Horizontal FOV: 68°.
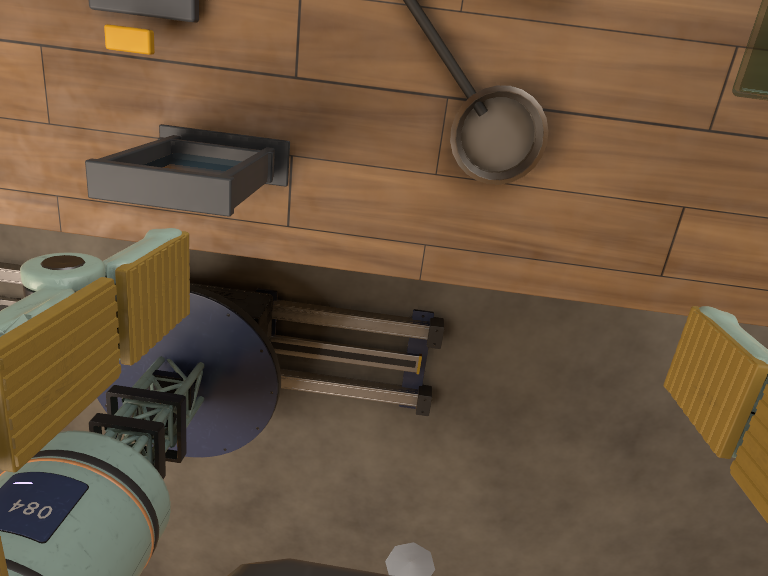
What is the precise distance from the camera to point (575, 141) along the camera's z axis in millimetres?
662

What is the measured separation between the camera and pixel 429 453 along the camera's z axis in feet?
5.849

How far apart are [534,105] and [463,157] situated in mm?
96

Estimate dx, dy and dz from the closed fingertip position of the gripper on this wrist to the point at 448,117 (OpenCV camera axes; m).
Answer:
(0.059, -0.207, 0.457)

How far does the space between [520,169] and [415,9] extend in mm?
211

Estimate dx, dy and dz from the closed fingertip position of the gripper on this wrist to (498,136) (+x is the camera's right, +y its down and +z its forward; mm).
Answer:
(118, -185, 456)

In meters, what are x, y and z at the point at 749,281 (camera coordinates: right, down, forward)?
(0.461, -0.008, 0.712)

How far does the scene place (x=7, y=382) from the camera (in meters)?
0.120

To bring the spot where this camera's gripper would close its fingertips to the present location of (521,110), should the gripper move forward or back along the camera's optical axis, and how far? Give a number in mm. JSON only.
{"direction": "forward", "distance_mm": 444}

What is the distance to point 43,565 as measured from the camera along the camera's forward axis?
77.2 centimetres

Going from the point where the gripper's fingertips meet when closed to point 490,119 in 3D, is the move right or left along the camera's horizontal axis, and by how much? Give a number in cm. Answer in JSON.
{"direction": "right", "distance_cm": 10.7}

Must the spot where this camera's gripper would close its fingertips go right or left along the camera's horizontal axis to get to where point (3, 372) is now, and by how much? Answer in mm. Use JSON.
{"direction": "left", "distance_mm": 97}

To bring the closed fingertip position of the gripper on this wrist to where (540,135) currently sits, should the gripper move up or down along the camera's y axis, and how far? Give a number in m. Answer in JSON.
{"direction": "up", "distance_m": 0.181}

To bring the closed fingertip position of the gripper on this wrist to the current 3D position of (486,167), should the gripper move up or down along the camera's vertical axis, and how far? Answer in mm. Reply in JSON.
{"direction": "up", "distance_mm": 151}

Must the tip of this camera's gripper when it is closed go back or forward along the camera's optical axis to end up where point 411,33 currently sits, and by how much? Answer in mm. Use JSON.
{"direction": "forward", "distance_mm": 426}

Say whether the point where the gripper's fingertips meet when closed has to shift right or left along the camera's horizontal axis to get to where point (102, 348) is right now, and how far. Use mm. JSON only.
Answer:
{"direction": "left", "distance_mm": 94}

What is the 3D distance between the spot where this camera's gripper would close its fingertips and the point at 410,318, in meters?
1.401

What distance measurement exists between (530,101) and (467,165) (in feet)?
0.319

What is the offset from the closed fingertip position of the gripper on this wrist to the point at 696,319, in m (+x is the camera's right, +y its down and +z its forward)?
(0.088, 0.003, -0.015)

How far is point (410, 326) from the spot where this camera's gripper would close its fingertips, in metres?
1.374
